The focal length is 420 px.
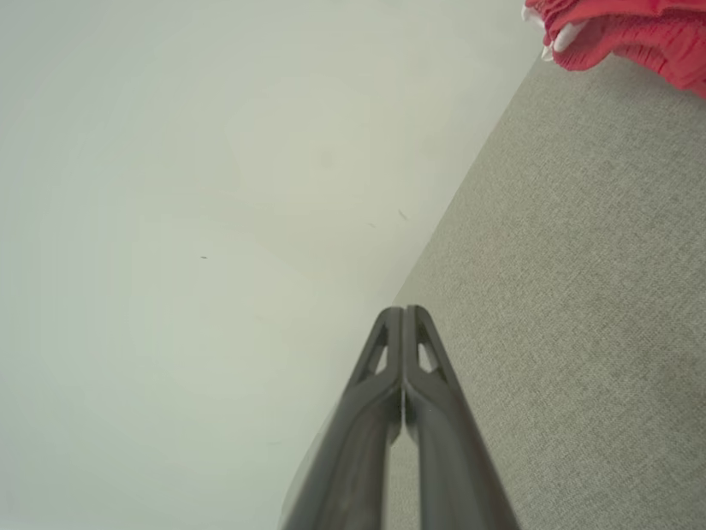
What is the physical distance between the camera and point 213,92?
43.7cm

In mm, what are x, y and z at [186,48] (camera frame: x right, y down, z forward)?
(-149, -195, 422)

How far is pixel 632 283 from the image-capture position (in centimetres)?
18.2

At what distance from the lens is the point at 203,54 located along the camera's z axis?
425mm

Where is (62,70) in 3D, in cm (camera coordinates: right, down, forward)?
(-25.8, -17.3, 42.4)

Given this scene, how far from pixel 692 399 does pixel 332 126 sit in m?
0.41

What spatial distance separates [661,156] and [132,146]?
0.45 meters

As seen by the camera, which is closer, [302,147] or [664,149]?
[664,149]

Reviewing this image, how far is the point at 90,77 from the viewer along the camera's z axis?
0.43m

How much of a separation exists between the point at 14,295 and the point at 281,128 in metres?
0.36

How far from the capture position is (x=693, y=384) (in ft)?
0.46

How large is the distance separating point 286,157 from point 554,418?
1.228 ft

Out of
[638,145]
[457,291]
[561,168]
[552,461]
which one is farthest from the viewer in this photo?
[457,291]

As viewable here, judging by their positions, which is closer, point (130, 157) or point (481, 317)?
point (481, 317)

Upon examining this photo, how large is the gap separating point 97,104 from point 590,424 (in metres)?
0.49

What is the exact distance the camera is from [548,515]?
176 mm

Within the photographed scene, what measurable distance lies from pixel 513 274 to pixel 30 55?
457 millimetres

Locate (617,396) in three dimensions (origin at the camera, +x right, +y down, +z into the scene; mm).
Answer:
(118, 58, 167)

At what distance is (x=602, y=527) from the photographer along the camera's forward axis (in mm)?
150

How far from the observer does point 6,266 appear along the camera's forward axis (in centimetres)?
50.0

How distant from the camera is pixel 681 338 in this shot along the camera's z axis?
5.89 inches

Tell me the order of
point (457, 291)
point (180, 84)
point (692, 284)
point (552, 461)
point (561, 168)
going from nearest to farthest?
point (692, 284), point (552, 461), point (561, 168), point (457, 291), point (180, 84)

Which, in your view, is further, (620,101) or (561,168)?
(561,168)
